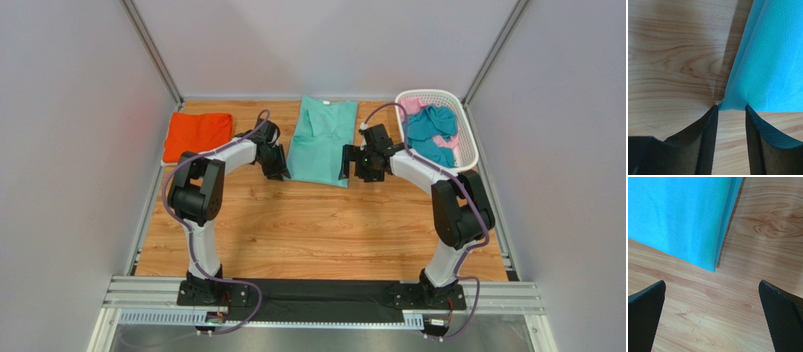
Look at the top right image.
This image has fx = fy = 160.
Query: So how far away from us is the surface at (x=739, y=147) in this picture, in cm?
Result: 20.6
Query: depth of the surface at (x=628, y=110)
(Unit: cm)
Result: 12.8
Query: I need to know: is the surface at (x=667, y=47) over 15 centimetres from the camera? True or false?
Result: False.
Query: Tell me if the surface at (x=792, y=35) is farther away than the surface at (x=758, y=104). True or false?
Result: False.
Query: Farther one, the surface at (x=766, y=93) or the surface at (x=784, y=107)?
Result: surface at (x=784, y=107)
